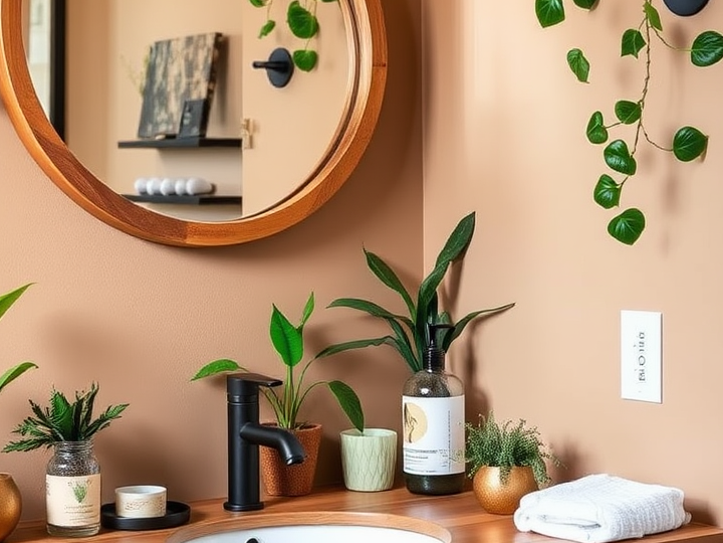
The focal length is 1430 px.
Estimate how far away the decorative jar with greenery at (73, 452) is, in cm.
191.8
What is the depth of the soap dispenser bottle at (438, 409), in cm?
220.5
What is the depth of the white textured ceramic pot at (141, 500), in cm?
196.7
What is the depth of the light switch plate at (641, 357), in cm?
201.4
